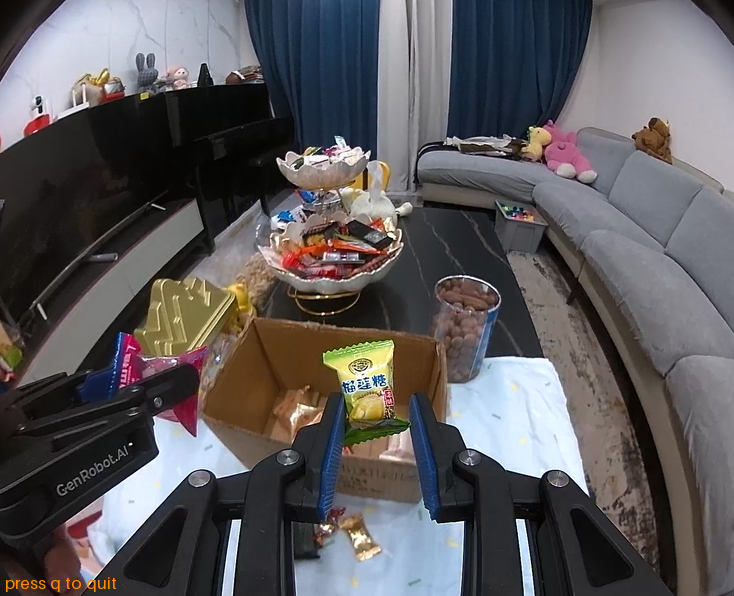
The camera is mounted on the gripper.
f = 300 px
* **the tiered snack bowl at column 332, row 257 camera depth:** 0.53 m
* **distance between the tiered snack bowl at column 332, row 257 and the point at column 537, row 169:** 1.85 m
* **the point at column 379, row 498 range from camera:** 0.29 m
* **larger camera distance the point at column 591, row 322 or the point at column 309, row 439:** the point at column 591, row 322
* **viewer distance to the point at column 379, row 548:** 0.25 m
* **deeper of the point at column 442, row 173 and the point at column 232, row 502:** the point at column 442, row 173
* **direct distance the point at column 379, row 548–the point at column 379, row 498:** 0.06 m
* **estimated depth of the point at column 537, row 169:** 1.66 m
